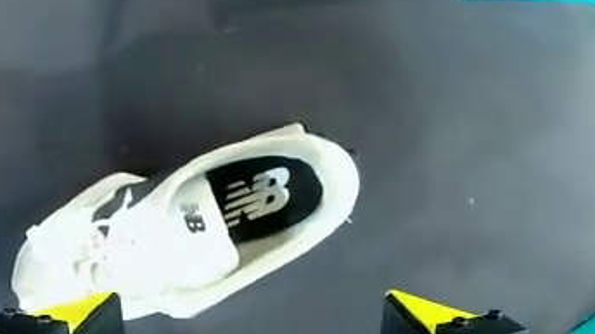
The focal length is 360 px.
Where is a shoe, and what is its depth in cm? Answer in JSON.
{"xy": [177, 241], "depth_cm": 20.6}
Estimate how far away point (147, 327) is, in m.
0.296
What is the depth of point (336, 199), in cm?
19.8
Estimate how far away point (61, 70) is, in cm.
29.9
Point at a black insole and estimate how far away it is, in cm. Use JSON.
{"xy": [265, 196], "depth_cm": 25.5}
